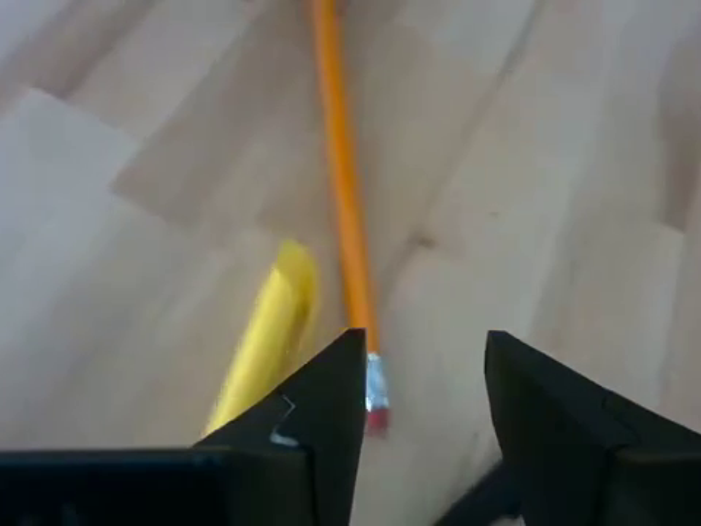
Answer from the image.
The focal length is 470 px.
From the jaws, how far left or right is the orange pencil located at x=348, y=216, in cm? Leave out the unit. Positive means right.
-2.1

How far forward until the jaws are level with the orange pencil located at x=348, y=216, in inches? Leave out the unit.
1.9

